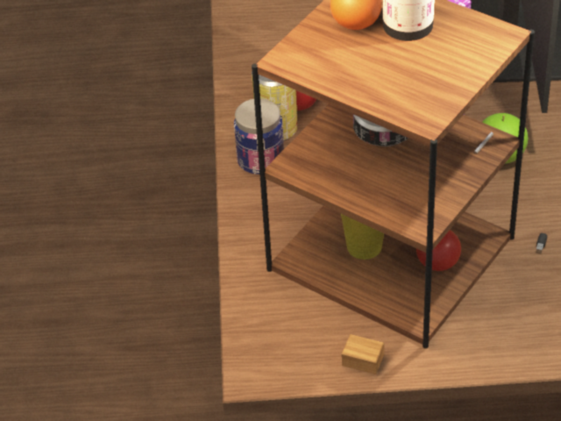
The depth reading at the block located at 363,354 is 2.02 meters.
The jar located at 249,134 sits 2.25 meters from the camera.
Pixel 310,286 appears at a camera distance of 2.13 meters.
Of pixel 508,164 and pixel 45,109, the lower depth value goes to pixel 508,164.
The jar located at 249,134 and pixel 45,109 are 1.25 meters apart.
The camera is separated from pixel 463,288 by 2.11 meters.
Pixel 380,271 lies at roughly 2.14 meters from the camera.
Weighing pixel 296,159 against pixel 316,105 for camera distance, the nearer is pixel 296,159.
